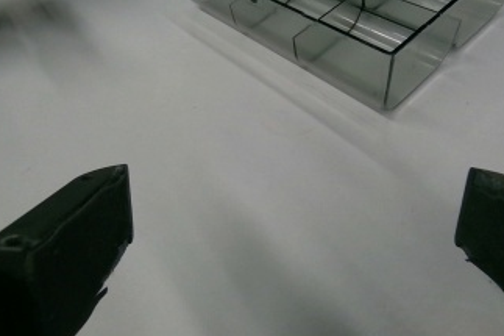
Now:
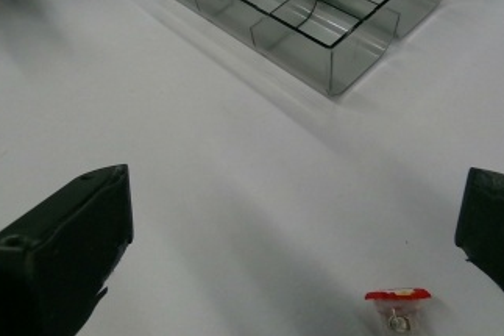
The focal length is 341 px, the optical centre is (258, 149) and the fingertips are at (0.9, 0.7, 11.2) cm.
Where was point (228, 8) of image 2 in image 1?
[268, 18]
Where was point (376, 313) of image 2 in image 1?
out of view
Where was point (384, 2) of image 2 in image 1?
[447, 6]
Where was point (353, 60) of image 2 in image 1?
[411, 69]
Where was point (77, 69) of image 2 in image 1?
[107, 83]
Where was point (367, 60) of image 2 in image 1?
[423, 71]
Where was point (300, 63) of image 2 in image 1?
[349, 74]
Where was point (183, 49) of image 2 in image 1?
[216, 63]
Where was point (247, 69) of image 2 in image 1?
[286, 83]
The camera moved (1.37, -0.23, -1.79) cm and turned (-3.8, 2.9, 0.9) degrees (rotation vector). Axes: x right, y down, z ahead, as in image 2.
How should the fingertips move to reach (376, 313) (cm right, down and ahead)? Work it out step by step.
Same point in image 1: out of view, so can't triangulate
Estimated depth ≈ 13.8 cm
Right of the camera = (x − centre x) × depth ÷ focal length = (376 − 258) × 13.8 ÷ 341 = 4.8 cm
Down from the camera = (y − centre y) × depth ÷ focal length = (313 − 149) × 13.8 ÷ 341 = 6.6 cm
From the fingertips = (right, down, depth) − fingertips = (4.8, 6.6, 13.8) − (0.9, 0.7, 11.2) = (3.9, 5.9, 2.6) cm
Between the fingers? no
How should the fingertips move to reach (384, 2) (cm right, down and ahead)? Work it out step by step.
Same point in image 1: (447, 6)
Lens distortion: small
Without the rotation = (447, 6) rotated by (3.8, -2.9, -0.9) degrees = (428, -20)
Disparity in x = 428 − 384 = 44 px
Pixels from centre = 428 − 258 = 170 px
Depth = (focal length × move right − pixels from centre × move ahead) ÷ disparity = (341 × 1.37 − 170 × (-1.79)) ÷ 44 = (467.17 − (-304.3)) ÷ 44 = 771.47 ÷ 44 = 17.5 cm
Right of the camera = (x − centre x) × depth ÷ focal length = (384 − 258) × 17.5 ÷ 341 = 6.5 cm
Down from the camera = (y − centre y) × depth ÷ focal length = (2 − 149) × 17.5 ÷ 341 = -7.5 cm
From the fingertips = (right, down, depth) − fingertips = (6.5, -7.5, 17.5) − (0.9, 0.7, 11.2) = (5.6, -8.2, 6.3) cm
Between the fingers? no
